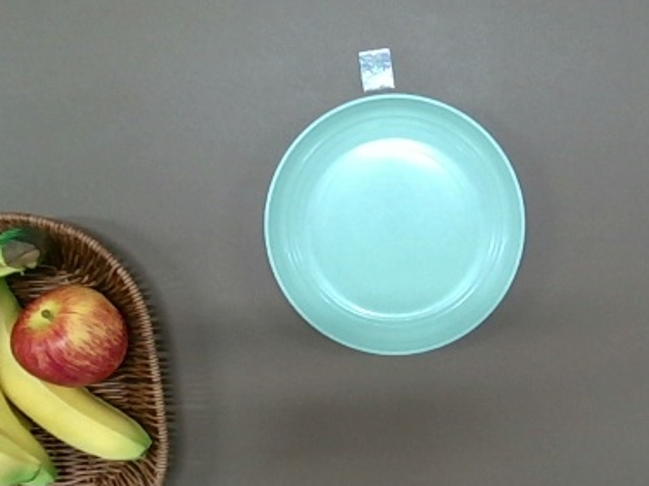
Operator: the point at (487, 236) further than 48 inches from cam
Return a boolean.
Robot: False
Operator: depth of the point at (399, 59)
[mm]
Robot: 521
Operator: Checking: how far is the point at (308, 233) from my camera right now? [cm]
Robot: 53.0
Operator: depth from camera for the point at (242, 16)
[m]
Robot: 0.528
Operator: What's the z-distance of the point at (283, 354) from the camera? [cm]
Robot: 54.9
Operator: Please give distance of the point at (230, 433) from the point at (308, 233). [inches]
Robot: 7.2
